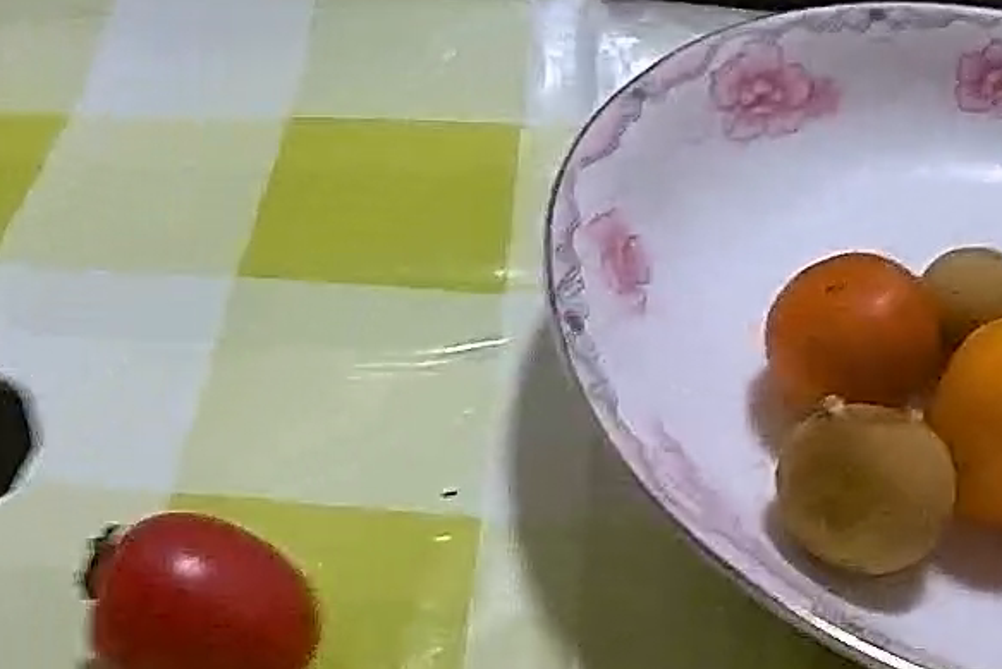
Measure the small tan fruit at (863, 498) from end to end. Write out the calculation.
True size ≈ 2.6 cm
Edges: (856, 572), (874, 406)
Size in pixels = √((874 - 856)² + (572 - 406)²) = 167 px
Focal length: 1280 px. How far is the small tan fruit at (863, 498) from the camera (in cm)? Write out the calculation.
Depth = focal length × true size / size in pixels = 1280 × 2.6 / 167 = 19.9 cm
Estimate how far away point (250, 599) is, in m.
0.185
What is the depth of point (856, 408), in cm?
18.9
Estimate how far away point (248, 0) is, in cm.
32.9
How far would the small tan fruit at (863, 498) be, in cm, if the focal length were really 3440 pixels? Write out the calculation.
Depth = focal length × true size / size in pixels = 3440 × 2.6 / 167 = 53.6 cm
